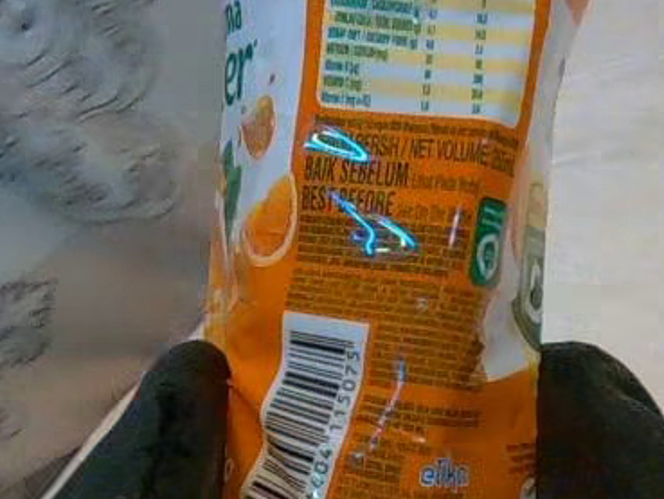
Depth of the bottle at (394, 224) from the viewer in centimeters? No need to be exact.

8

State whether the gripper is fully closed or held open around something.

Held open around something

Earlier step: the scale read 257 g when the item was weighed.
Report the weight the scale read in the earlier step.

The scale read 257 g.

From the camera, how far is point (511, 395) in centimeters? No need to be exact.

9

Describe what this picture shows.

Two dark gripper fingers are on either side of a shiny orange-and-white package printed with orange fruit, a nutrition table and a barcode, with pale surfaces behind it.

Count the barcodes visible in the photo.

One

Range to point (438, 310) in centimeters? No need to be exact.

8

